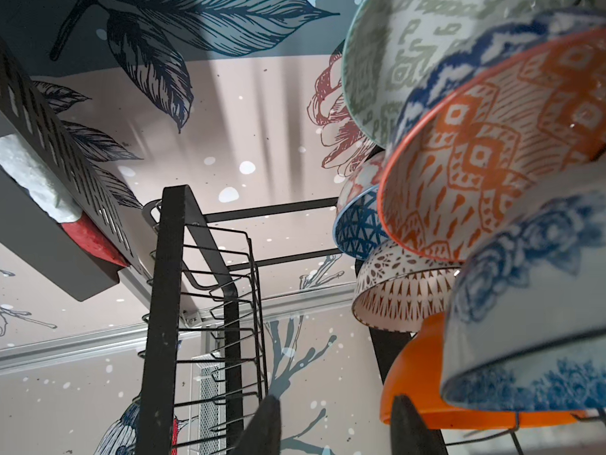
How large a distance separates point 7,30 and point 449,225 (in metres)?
0.413

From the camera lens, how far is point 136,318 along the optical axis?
0.755m

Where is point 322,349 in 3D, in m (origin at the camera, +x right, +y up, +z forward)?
(0.049, -0.260, 0.757)

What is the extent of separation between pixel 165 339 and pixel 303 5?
30.5 cm

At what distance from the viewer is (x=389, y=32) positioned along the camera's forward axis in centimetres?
19.1

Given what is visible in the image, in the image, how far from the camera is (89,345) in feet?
2.508

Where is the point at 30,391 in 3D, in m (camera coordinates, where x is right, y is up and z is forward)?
(-0.551, -0.313, 0.742)

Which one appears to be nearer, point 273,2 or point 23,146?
point 23,146

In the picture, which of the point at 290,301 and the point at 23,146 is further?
the point at 290,301

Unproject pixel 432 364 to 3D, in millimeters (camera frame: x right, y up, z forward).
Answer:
(72, -71, 178)

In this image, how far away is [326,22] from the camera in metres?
0.340

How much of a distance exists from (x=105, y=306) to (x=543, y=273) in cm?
78.3

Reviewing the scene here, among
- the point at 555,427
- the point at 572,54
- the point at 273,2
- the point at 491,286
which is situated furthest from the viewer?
the point at 273,2

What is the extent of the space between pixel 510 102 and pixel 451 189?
0.157 feet

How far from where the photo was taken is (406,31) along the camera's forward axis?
7.61 inches

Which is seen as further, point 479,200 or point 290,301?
point 290,301

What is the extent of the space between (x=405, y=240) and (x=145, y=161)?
1.322 feet

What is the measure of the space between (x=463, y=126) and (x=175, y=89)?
1.083 ft

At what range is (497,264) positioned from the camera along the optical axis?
0.274 ft

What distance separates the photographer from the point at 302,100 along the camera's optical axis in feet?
1.340

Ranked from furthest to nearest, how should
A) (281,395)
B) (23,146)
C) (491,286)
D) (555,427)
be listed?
(281,395)
(23,146)
(555,427)
(491,286)

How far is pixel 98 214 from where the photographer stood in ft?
1.053

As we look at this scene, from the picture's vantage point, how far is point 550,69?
0.429ft
